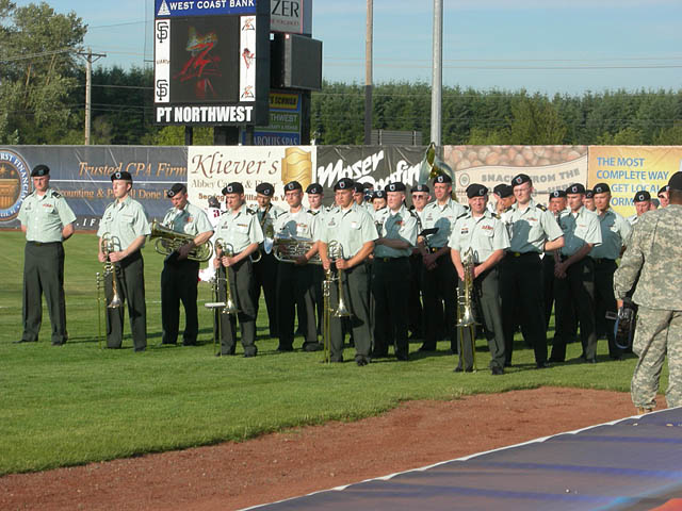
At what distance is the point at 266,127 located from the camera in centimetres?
3112

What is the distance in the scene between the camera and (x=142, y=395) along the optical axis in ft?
32.7

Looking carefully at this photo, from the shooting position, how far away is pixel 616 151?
25.6 m

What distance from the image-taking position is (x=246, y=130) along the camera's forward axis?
29.8m

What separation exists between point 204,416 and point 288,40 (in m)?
21.7

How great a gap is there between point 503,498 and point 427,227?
1105 centimetres

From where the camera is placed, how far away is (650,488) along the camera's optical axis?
3344mm

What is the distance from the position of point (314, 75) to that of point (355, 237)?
63.1 ft

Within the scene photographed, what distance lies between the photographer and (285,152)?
29.0m

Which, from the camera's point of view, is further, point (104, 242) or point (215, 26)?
point (215, 26)

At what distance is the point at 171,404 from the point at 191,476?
235 centimetres

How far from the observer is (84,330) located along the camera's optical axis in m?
14.9

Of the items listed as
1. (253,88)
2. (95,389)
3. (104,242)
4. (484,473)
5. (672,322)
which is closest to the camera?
(484,473)

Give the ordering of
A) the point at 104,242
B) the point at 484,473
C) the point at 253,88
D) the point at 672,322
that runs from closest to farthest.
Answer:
1. the point at 484,473
2. the point at 672,322
3. the point at 104,242
4. the point at 253,88

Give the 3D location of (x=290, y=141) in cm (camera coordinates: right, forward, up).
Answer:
(-155, 3161, 351)

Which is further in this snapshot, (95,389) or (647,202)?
(647,202)

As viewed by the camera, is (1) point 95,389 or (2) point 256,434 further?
(1) point 95,389

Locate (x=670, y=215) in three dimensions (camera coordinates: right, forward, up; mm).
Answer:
(2475, 7734, 300)

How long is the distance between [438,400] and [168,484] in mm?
3652

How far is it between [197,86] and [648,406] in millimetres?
22339

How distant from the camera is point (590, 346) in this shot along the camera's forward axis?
12.7 meters

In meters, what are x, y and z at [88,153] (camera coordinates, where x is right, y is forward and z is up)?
(-8.15, 33.34, 3.29)

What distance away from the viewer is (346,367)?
11.9 metres
